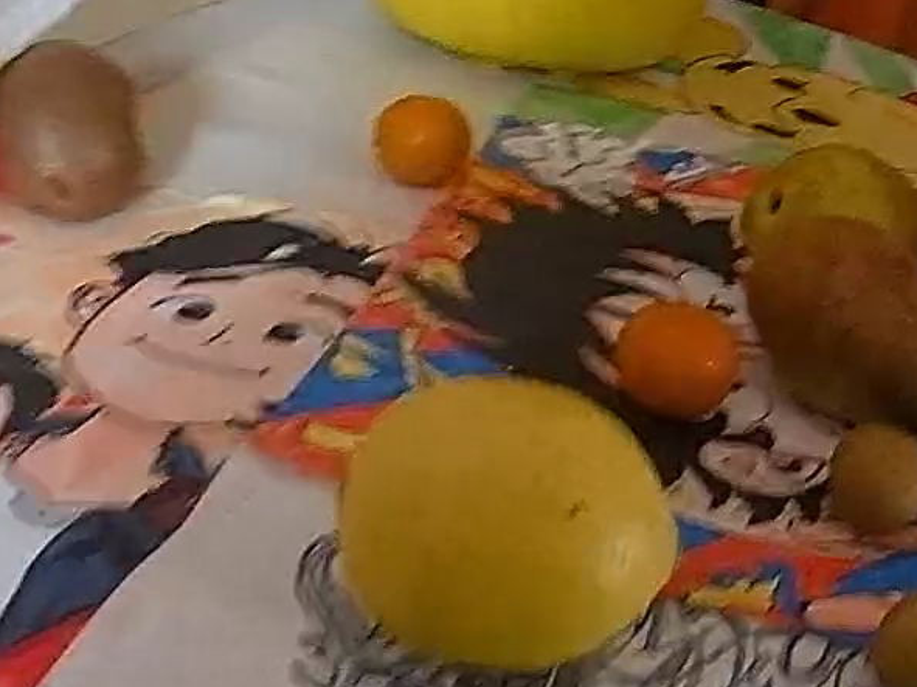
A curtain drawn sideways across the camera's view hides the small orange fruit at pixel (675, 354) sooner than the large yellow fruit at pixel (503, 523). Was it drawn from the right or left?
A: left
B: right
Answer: B
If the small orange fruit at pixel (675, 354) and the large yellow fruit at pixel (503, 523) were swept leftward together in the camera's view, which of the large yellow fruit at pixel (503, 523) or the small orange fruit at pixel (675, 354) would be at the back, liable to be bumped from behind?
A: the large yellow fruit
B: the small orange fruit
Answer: B
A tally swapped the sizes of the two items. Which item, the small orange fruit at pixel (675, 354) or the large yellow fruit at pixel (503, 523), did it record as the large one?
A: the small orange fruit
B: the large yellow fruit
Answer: A
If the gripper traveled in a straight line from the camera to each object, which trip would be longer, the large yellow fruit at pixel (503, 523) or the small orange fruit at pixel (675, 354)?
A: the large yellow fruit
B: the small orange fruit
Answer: B
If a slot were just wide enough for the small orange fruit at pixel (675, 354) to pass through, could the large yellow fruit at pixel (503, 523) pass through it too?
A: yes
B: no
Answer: B
